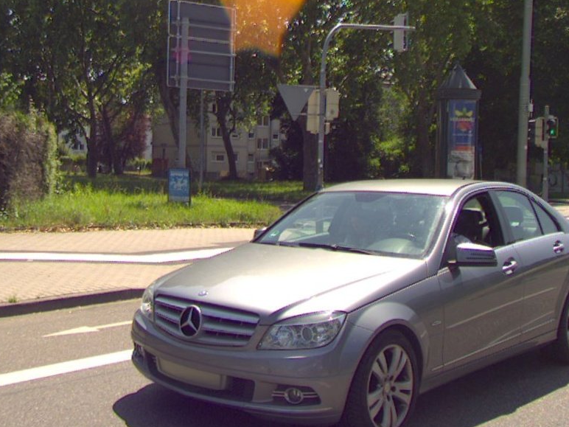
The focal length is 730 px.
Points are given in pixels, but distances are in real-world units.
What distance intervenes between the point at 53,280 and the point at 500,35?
45307 mm

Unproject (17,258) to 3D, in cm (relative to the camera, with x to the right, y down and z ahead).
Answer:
(-396, 67, 1044)

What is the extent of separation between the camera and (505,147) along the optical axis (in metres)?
51.1

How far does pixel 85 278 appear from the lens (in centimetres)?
916

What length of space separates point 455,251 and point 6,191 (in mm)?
11734

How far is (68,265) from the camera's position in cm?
1017

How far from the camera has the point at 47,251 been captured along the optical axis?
452 inches

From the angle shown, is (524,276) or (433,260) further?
(524,276)

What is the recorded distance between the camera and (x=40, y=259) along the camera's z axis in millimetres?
10451

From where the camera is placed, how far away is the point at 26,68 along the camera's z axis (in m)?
52.7

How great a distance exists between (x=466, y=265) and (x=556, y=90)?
4764cm

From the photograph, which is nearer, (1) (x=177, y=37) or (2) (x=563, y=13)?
(1) (x=177, y=37)

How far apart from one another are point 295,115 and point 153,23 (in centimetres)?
1655

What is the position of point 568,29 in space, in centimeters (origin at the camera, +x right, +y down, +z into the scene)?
(1718, -1107, 4883)

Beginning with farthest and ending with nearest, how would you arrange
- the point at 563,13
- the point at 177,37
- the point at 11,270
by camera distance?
the point at 563,13, the point at 177,37, the point at 11,270

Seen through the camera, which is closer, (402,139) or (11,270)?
(11,270)

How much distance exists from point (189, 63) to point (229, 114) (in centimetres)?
5378

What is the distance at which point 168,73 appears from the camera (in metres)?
20.0

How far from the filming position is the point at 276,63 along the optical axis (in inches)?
1374

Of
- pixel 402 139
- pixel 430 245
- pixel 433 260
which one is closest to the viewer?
pixel 433 260

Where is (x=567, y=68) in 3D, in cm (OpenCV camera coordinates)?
(1743, -890, 4989)

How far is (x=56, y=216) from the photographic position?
48.4 feet

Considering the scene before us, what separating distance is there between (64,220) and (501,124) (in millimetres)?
40409
